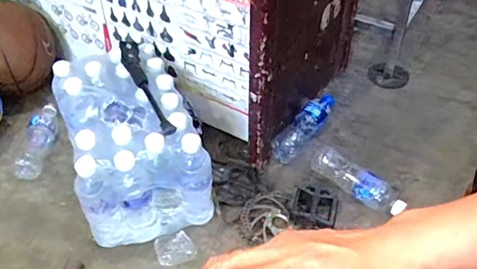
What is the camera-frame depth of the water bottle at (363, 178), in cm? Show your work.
Opposite edges: (314, 154), (403, 210)
True size across the view ≈ 22.3 cm
Size in pixels = √((403 - 314)² + (210 - 154)²) = 105 px
Focal length ≈ 480 px
Depth = focal length · true size / size in pixels = 480 · 22.3 / 105 = 101.9 cm
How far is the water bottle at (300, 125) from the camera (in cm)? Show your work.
Opposite edges: (332, 96), (274, 159)
True size across the view ≈ 20.2 cm
Size in pixels = √((332 - 274)² + (159 - 96)²) = 86 px
Depth = focal length · true size / size in pixels = 480 · 20.2 / 86 = 112.7 cm
